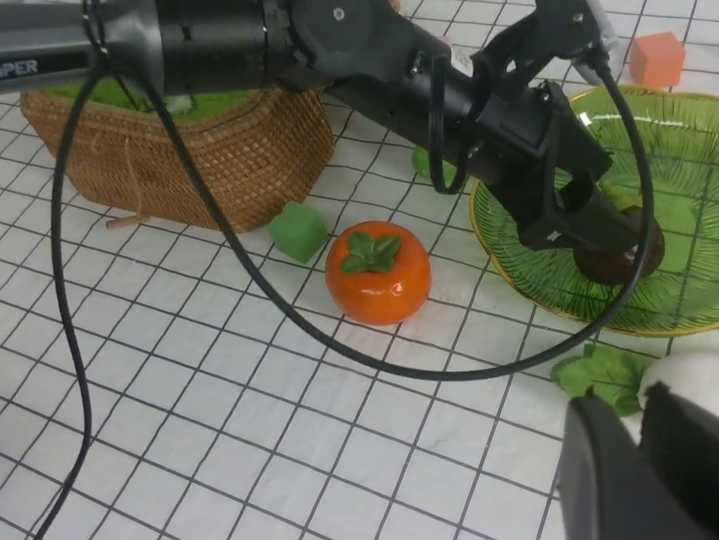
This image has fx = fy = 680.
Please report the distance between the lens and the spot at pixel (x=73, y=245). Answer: Roughly 0.67 m.
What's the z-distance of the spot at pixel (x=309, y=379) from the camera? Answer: Roughly 0.53 m.
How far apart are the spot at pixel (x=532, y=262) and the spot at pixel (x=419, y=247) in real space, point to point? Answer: Roughly 0.10 m.
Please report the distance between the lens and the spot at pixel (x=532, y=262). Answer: Roughly 0.55 m.
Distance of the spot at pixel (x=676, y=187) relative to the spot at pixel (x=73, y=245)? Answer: Roughly 0.56 m.
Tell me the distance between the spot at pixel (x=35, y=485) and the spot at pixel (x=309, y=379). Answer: Roughly 0.22 m.
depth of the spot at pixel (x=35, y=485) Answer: Roughly 0.52 m.
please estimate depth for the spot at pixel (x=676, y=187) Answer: Roughly 0.57 m.
